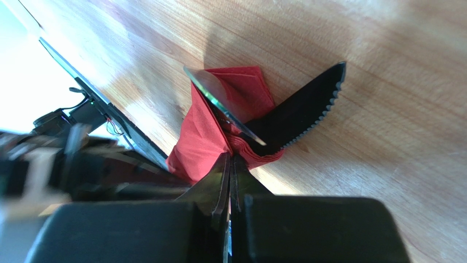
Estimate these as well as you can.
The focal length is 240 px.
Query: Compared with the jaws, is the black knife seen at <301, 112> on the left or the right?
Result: right
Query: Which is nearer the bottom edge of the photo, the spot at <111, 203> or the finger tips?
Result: the spot at <111, 203>
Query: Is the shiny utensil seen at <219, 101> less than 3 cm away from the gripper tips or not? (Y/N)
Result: N
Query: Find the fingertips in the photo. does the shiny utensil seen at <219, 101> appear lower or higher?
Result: higher
